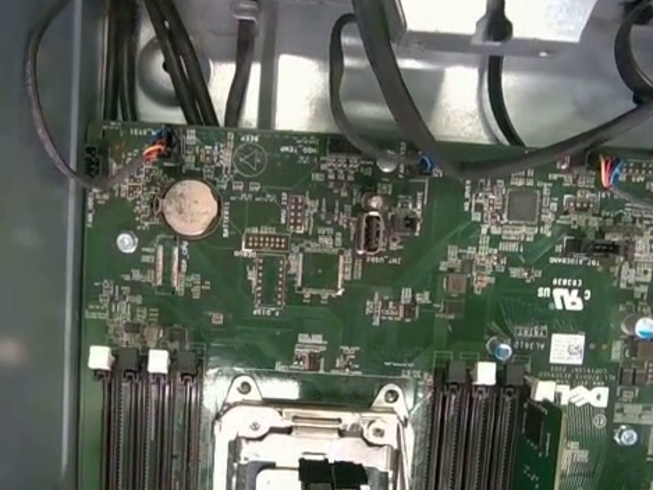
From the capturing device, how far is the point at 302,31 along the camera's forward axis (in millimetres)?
218

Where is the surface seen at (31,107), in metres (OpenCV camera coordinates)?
(-0.087, -0.041, 0.160)

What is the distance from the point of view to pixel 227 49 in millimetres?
219

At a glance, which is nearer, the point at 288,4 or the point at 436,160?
the point at 436,160

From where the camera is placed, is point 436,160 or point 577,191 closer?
point 436,160

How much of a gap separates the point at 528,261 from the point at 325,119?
9.5 centimetres

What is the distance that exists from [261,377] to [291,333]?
21mm

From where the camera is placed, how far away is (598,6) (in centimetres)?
22.7

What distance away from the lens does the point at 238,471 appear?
206 mm

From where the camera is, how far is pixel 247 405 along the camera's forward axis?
20.3cm

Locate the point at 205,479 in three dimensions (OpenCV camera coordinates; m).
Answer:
(-0.047, 0.091, 0.206)

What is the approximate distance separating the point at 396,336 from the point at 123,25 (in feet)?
0.527

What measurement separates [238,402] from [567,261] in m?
0.136

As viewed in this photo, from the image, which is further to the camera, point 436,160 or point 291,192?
point 291,192

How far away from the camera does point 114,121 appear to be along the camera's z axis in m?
0.202

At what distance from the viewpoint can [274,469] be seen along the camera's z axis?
201 millimetres

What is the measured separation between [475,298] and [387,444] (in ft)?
0.213

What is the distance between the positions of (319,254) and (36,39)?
115 millimetres

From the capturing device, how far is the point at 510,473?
0.686ft

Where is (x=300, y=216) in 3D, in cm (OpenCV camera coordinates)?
(-1.0, -1.0, 20.7)

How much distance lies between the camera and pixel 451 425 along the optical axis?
21.0cm
